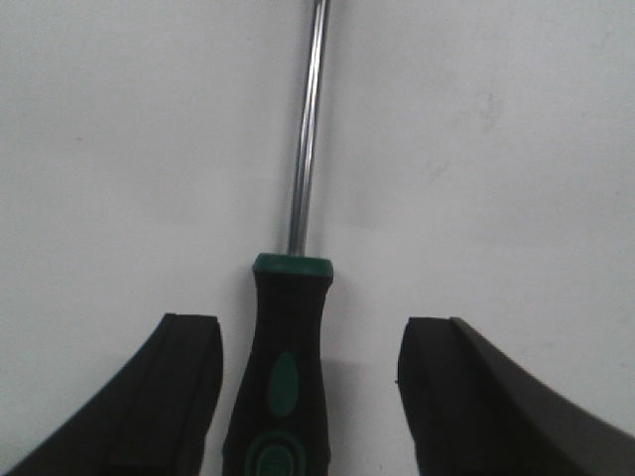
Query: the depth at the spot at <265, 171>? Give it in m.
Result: approx. 0.179m
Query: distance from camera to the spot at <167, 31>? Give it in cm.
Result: approx. 18.0cm
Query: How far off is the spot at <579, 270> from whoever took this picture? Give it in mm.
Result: approx. 179mm
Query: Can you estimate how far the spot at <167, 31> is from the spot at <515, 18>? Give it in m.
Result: approx. 0.127m
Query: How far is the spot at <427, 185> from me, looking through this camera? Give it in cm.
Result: approx. 17.9cm
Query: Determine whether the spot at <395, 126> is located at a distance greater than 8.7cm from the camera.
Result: yes
